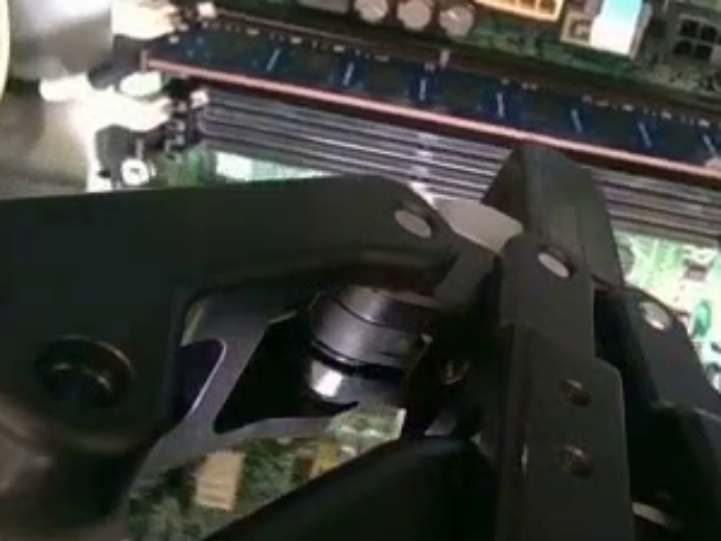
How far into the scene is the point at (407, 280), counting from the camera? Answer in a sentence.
It's 4.2 inches away.
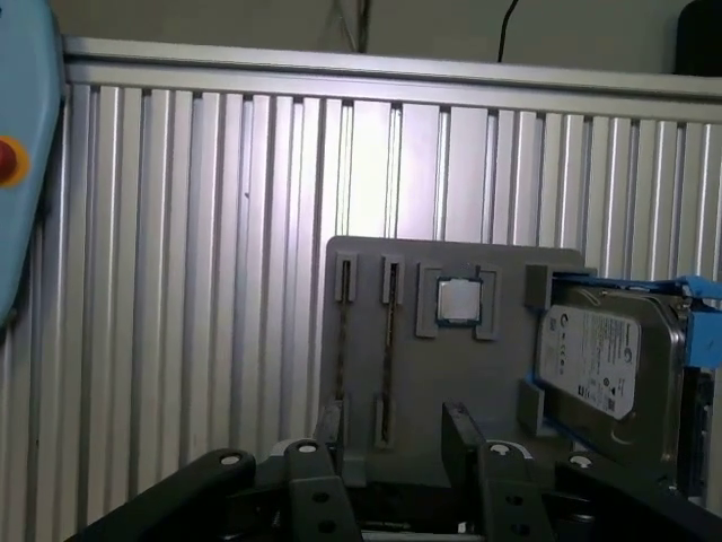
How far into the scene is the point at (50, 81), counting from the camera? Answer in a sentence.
It's 12.5 inches away.
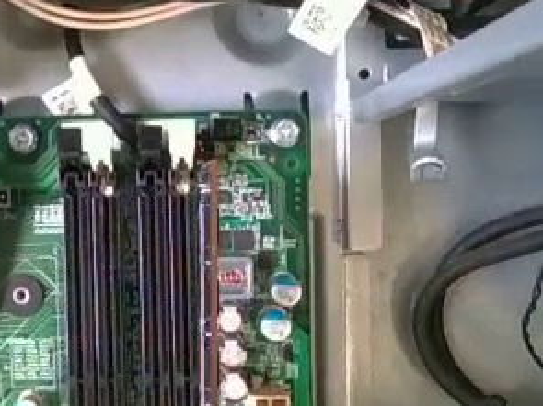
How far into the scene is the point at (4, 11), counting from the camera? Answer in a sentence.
It's 7.9 inches away.
